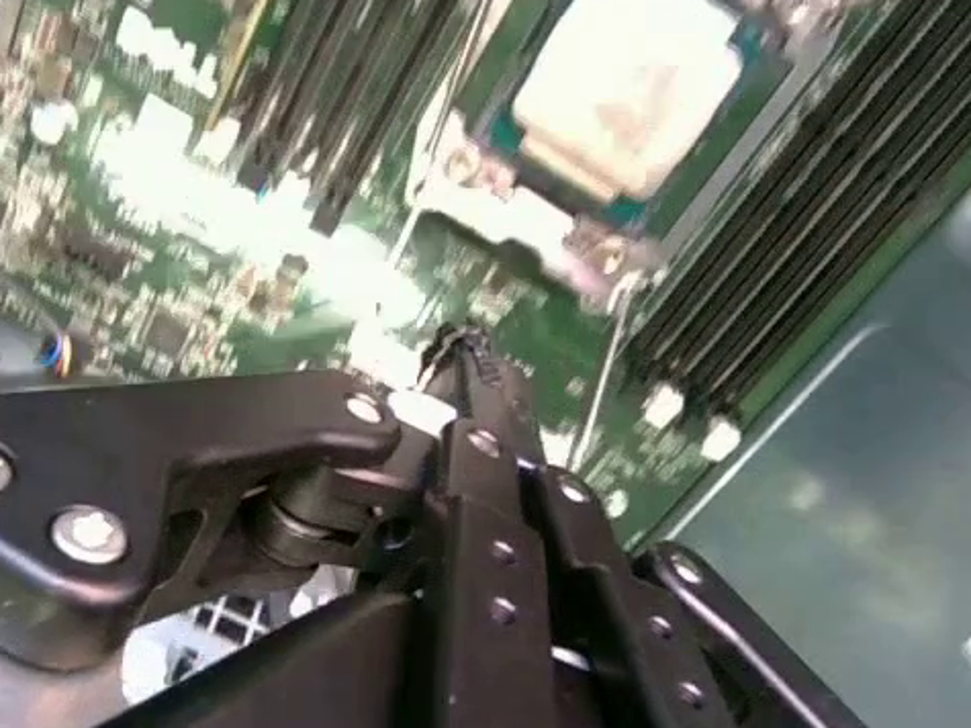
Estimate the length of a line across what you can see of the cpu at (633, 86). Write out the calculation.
Real size: about 4.4 cm
Opposite edges: (552, 32), (701, 132)
Apparent size = sqrt((701 - 552)^2 + (132 - 32)^2) = 179 px
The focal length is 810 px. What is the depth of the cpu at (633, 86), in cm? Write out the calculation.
Distance = focal length * real size / apparent size = 810 * 4.4 / 179 = 19.9 cm
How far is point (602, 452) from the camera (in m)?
0.252
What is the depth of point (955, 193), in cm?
20.7
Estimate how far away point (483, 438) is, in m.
0.130
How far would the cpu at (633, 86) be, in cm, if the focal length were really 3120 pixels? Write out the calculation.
Distance = focal length * real size / apparent size = 3120 * 4.4 / 179 = 76.7 cm
